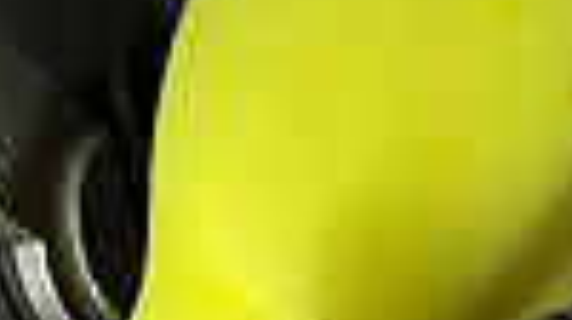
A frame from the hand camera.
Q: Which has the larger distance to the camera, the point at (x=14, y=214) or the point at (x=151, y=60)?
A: point at (x=151, y=60)
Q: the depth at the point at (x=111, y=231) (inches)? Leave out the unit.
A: 8.9
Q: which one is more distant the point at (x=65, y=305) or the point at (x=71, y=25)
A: point at (x=71, y=25)
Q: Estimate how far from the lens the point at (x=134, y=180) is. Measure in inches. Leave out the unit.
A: 9.6
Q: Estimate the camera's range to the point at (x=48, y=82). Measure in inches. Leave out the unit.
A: 8.6
